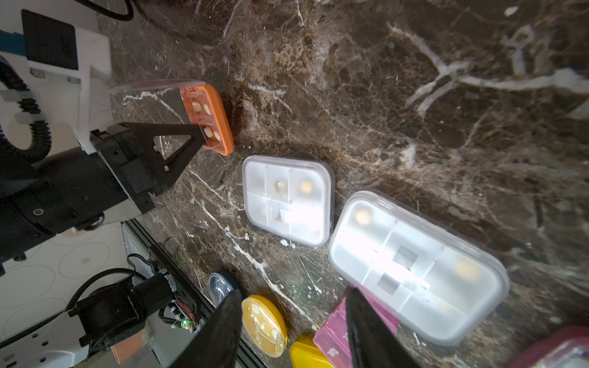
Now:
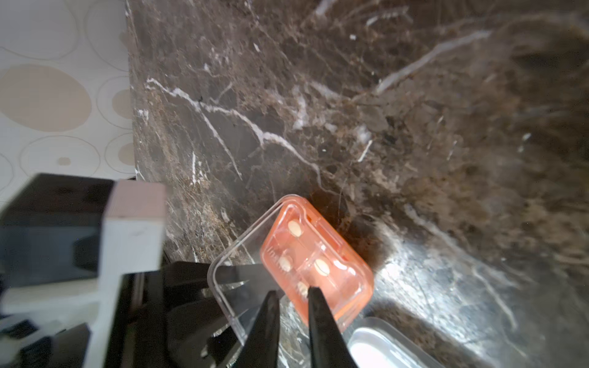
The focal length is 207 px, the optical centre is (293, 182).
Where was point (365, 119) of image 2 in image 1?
[224, 52]
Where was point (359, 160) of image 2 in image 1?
[228, 74]
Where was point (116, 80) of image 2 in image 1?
[101, 114]
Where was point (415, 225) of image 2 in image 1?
[253, 91]
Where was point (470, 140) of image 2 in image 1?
[253, 39]
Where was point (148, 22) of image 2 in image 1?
[119, 58]
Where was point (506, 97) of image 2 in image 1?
[255, 16]
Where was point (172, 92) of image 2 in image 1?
[140, 96]
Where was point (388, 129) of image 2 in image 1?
[232, 51]
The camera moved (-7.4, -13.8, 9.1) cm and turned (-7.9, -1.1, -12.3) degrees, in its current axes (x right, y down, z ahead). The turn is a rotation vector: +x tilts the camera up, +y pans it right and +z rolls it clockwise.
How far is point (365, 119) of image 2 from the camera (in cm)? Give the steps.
In image 1: (224, 52)
Lens distortion: small, but non-square pixels can throw off triangulation
Depth ≈ 10.7 cm
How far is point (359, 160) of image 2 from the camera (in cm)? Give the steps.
In image 1: (228, 74)
Lens distortion: small, but non-square pixels can throw off triangulation
Depth ≈ 11.3 cm
